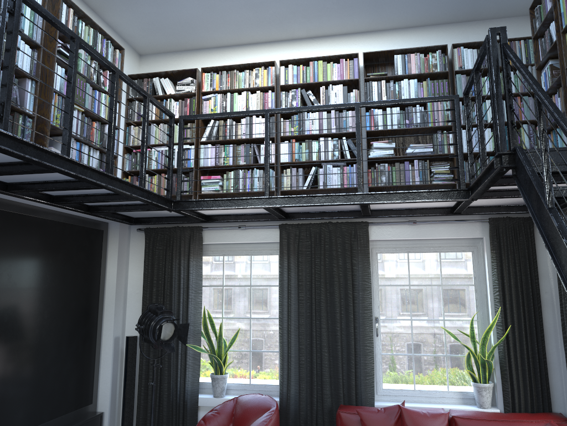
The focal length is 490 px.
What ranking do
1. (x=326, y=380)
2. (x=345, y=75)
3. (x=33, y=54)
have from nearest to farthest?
(x=33, y=54) → (x=326, y=380) → (x=345, y=75)

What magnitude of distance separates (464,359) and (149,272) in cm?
338

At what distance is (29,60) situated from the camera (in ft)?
12.2

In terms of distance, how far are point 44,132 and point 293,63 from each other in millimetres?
2689

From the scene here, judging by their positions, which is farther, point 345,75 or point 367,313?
point 345,75

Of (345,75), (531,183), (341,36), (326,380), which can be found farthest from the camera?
(341,36)

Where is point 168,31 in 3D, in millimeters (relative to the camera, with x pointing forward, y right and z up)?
(5487, -1291, 1802)

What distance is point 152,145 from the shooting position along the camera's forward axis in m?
5.46

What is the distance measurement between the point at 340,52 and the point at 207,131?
5.71 feet

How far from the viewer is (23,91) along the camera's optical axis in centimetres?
366

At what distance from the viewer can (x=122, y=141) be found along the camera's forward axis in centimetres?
554

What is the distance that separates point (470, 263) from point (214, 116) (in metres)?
2.96

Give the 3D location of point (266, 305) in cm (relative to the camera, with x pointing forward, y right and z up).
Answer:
(532, -18, -121)

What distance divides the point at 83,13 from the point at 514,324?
4847 mm

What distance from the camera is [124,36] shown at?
5580mm

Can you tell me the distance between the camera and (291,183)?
5.09 metres

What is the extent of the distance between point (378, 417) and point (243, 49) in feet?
13.6

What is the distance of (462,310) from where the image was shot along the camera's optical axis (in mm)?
4917

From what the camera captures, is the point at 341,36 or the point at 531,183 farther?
the point at 341,36

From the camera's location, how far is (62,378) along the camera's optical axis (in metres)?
4.54

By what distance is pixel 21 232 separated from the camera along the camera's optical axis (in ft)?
13.4

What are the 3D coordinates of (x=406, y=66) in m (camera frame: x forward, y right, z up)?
(5.08, 1.28, 1.31)

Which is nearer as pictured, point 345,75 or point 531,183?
point 531,183
